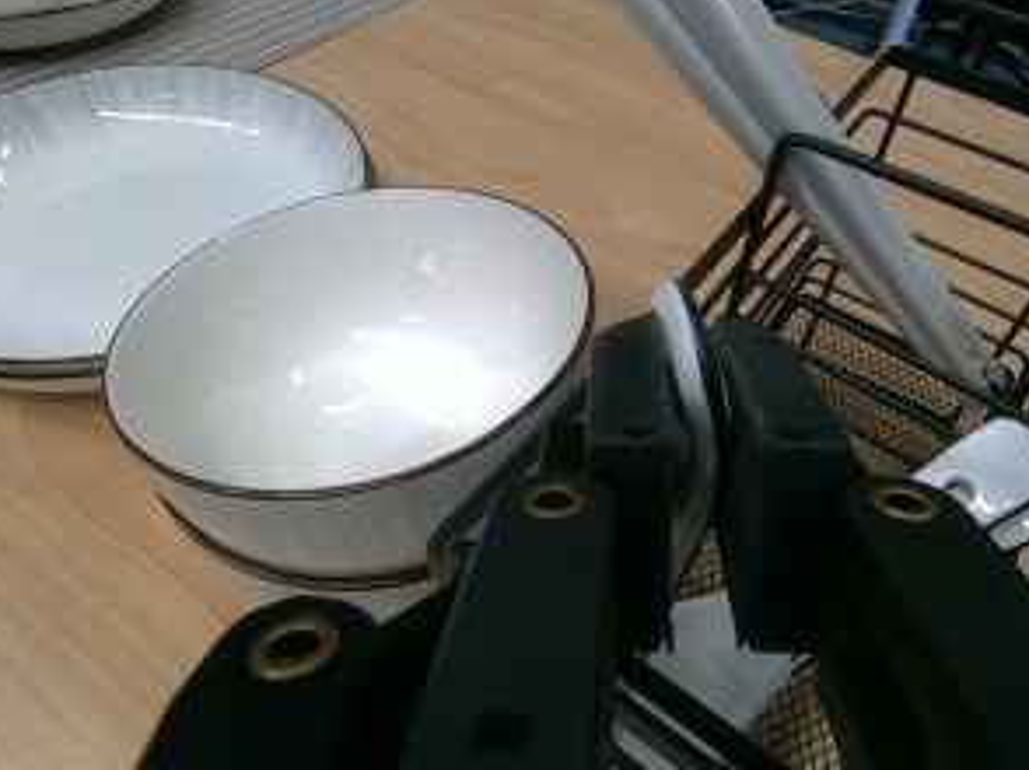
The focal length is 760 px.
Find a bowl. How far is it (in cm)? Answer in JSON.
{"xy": [348, 355], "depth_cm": 21.1}
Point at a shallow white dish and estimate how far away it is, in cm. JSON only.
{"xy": [50, 194], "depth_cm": 31.5}
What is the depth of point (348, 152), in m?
0.319
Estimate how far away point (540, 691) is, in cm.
5.0
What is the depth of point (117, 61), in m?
0.411
